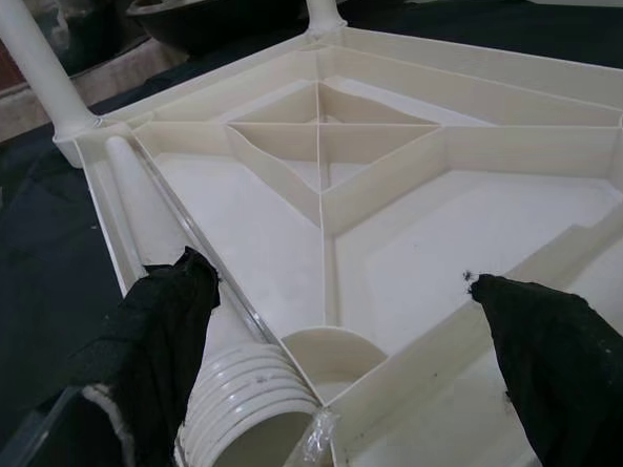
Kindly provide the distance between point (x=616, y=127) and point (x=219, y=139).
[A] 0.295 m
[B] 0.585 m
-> [A] 0.295 m
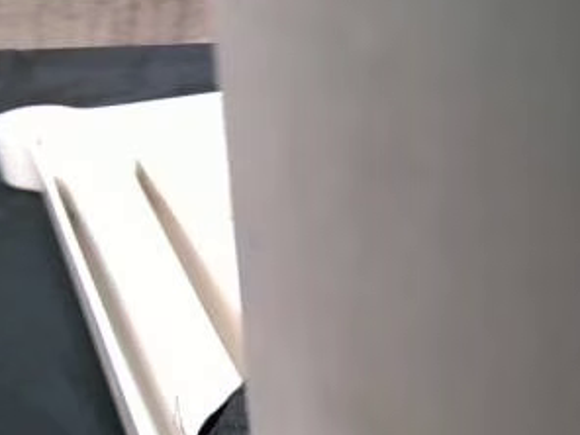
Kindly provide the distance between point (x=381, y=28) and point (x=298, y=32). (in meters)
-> 0.005 m
